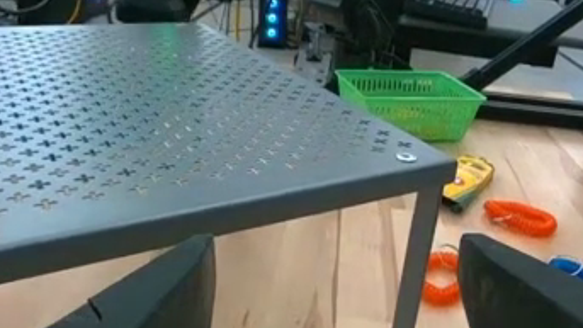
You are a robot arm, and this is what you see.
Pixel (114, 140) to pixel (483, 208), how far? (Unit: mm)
375 mm
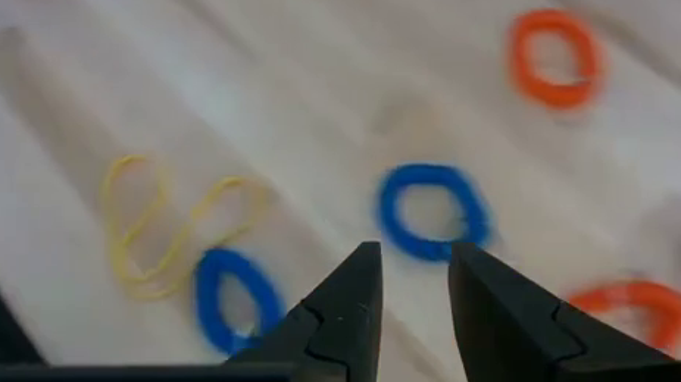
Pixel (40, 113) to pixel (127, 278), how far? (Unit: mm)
119 mm
